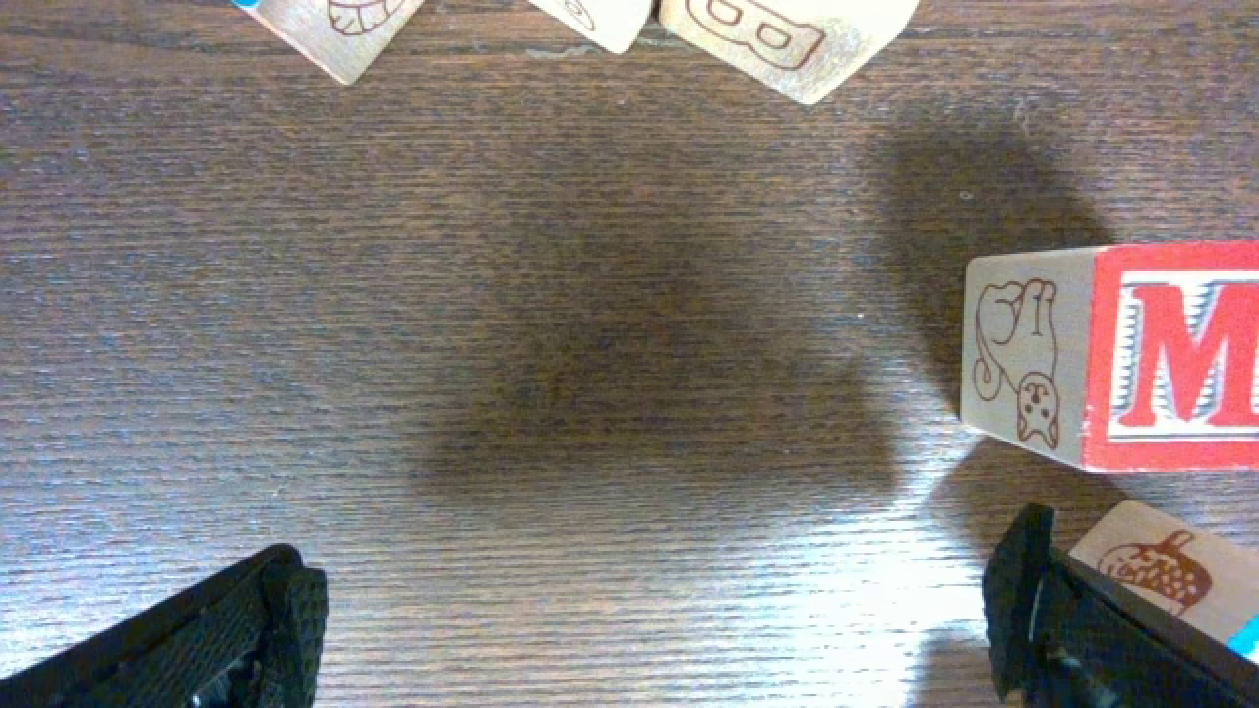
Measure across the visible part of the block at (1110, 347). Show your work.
Physical size ≈ 3.0 cm
Opposite edges: (1110, 246), (1110, 471)
Apparent size = 471 - 246 = 225 px
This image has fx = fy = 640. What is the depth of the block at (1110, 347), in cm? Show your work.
Distance from the camera = focal length · physical size / apparent size = 640 · 3.0 / 225 = 8.5 cm
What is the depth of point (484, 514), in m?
0.115
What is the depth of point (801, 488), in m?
0.116
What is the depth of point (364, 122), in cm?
10.7
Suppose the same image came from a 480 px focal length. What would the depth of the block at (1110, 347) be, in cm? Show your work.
Distance from the camera = focal length · physical size / apparent size = 480 · 3.0 / 225 = 6.4 cm
